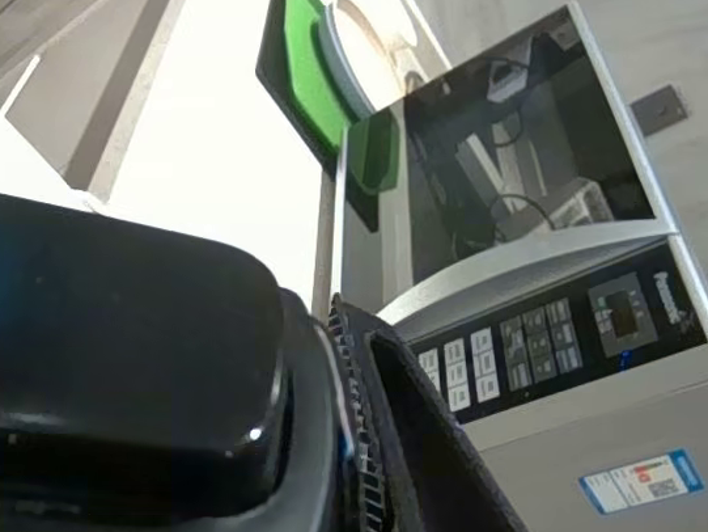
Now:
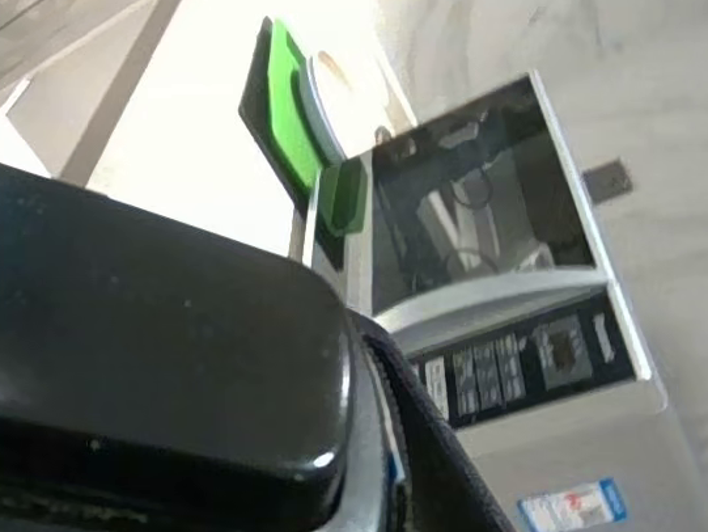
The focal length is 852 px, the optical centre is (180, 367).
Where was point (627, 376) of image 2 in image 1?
[696, 338]
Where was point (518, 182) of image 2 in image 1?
[559, 116]
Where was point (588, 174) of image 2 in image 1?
[637, 105]
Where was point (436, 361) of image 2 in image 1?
[482, 331]
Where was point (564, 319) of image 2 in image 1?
[621, 277]
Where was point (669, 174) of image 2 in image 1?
out of view
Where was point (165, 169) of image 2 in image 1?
[180, 144]
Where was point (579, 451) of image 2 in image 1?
[645, 421]
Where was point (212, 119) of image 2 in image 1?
[229, 82]
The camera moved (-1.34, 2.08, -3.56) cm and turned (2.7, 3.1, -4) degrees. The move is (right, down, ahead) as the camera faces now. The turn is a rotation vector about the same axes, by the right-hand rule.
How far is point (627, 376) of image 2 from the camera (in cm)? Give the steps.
Same point in image 1: (696, 338)
Lens distortion: small
With the camera's turn undone = (696, 338) rotated by (-2.7, -3.1, 4) degrees = (635, 412)
Disparity in y = 412 - 376 = 36 px
Pixels from centre = 412 - 367 = 45 px
Depth = (focal length · move down - pixels from centre · move ahead) / disparity = (852 · 2.08 - 45 · (-3.56)) / 36 = (1772.16 - (-160.2)) / 36 = 1932.36 / 36 = 53.7 cm
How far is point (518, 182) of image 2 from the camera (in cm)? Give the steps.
Same point in image 1: (559, 116)
Lens distortion: small
With the camera's turn undone = (559, 116) rotated by (-2.7, -3.1, 4) degrees = (515, 189)
Disparity in y = 189 - 182 = 7 px, too small to triangulate
Depth by eye ≈ 75.8 cm
